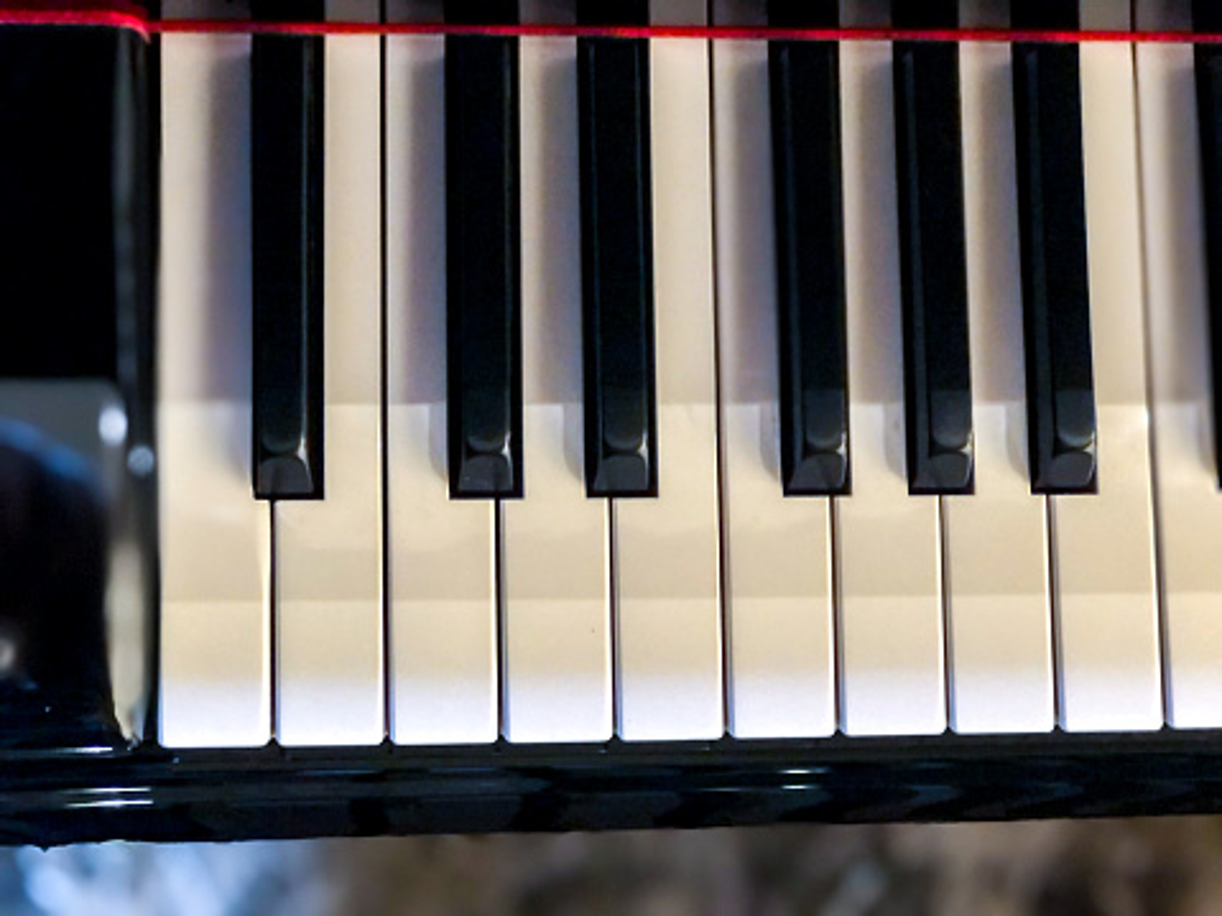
Question: what depth is the black piano key at pixel <1054, 258> at
Round it.
Answer: The z-distance from the camera to the black piano key at pixel <1054, 258> is 43cm.

Question: Quick one: depth of the white piano key at pixel <552, 445>? Round it.
Answer: The picture puts the white piano key at pixel <552, 445> at a depth of 43cm.

Question: Depth to the point at <679, 702>, please. Round it.
Answer: From the viewpoint of this photo, the point at <679, 702> is 43cm away.

Question: Under 33cm from the camera, the point at <332, 169>? True or false?
Answer: False

Question: Along the viewing direction, how far away is the point at <1080, 611>? Round it.
Answer: The camera is separated from the point at <1080, 611> by 43cm.

